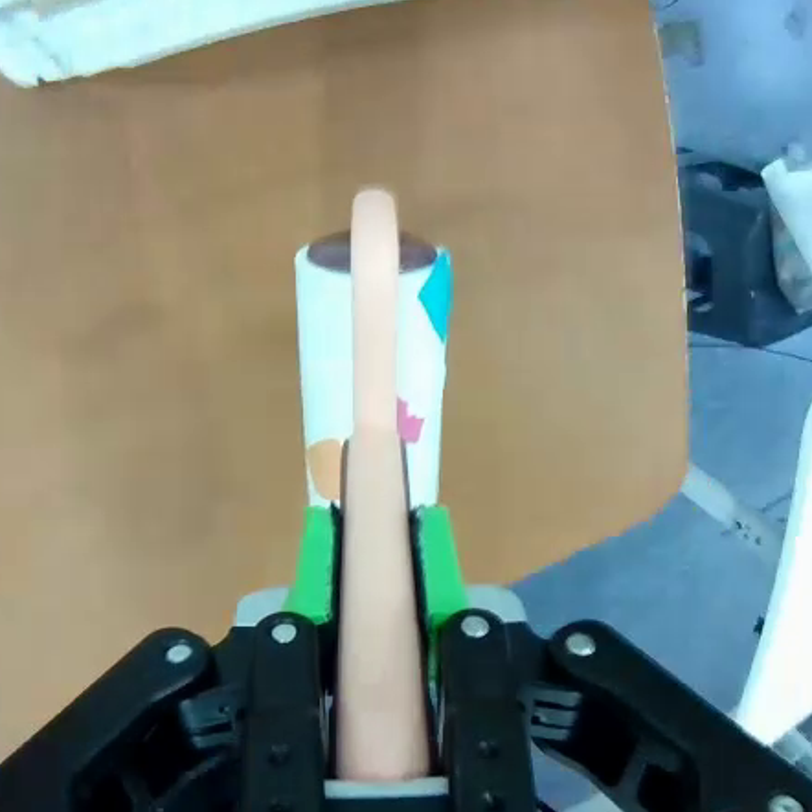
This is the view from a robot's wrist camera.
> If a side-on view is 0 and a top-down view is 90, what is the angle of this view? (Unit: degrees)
60
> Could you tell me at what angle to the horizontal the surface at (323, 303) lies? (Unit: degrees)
63
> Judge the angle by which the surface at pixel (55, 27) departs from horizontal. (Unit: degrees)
4
